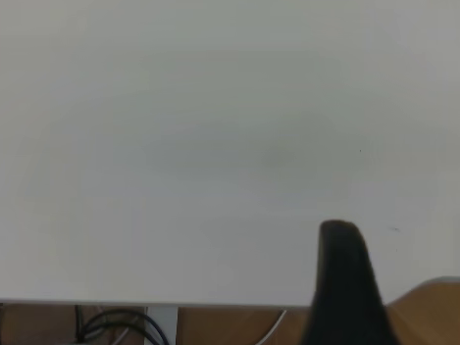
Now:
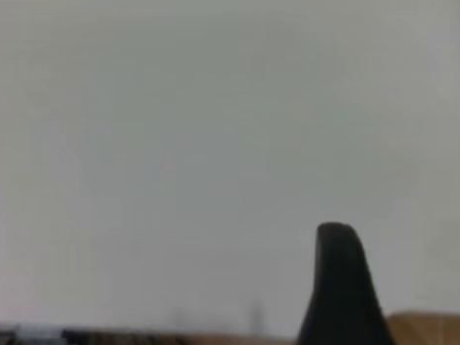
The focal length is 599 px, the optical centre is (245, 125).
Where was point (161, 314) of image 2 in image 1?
[188, 294]
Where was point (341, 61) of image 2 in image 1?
[358, 47]
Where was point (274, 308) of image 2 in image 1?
[304, 284]
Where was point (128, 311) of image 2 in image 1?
[155, 292]
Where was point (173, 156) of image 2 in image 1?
[195, 142]
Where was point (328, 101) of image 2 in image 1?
[347, 84]
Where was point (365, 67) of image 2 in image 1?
[382, 51]
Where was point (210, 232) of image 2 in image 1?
[235, 213]
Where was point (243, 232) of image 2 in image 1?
[269, 211]
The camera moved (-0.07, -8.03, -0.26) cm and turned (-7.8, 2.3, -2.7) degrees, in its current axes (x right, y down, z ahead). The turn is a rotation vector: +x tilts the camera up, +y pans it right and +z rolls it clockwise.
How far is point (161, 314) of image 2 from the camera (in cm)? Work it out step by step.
Same point in image 1: (188, 294)
Lens distortion: small
Corrected for the turn = (188, 294) rotated by (7.8, -2.3, 2.7) degrees = (160, 206)
Parallax in y = 206 − 314 = -108 px
Pixels from centre = 206 − 125 = 81 px
Depth = (focal length × move down − pixels from centre × move ahead) / parallax = (599 × (-8.03) − 81 × (-0.26)) / (-108) = (-4809.97 − (-21.06)) / (-108) = -4788.91 / (-108) = 44.3 cm
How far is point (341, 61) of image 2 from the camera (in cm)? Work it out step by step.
Same point in image 1: (358, 47)
Lens distortion: small
Corrected for the turn = (358, 47) rotated by (7.8, -2.3, 2.7) degrees = (341, -32)
Parallax in y = -32 − 61 = -93 px
Pixels from centre = -32 − 125 = -157 px
Depth = (focal length × move down − pixels from centre × move ahead) / parallax = (599 × (-8.03) − (-157) × (-0.26)) / (-93) = (-4809.97 − 40.82) / (-93) = -4850.79 / (-93) = 52.2 cm
